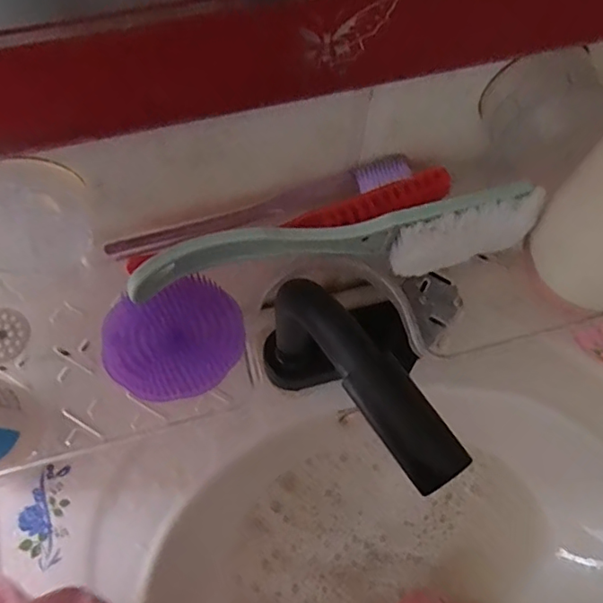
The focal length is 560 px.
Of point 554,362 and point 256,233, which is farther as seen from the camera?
point 554,362

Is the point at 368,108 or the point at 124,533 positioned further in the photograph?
the point at 124,533

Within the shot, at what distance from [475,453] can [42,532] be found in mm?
368

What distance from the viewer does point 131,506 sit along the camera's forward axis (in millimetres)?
428

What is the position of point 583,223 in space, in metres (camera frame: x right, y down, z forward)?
(0.142, -0.039, 0.280)

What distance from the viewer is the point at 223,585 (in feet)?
1.549

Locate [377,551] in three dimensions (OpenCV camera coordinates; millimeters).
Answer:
(68, 223, 496)

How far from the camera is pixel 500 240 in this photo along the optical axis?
0.323m

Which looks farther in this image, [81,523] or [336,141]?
[81,523]

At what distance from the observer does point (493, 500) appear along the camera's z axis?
1.647 ft

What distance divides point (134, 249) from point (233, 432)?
18.9cm

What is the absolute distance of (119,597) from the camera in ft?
1.317

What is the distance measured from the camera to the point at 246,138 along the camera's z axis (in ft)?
0.907

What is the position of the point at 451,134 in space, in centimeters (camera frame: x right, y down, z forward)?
(8.5, -9.4, 31.3)

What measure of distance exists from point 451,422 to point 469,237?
24.9 centimetres

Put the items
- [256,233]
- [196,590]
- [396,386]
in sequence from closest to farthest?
[396,386] → [256,233] → [196,590]

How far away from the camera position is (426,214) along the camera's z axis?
0.300 metres

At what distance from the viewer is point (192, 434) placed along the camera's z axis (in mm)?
434

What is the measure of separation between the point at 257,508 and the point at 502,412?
23.7cm

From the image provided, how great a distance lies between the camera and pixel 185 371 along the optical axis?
11.31 inches

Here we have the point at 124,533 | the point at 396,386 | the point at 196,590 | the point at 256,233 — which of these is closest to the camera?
the point at 396,386

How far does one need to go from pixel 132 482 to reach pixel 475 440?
0.299 meters

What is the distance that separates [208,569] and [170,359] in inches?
10.54
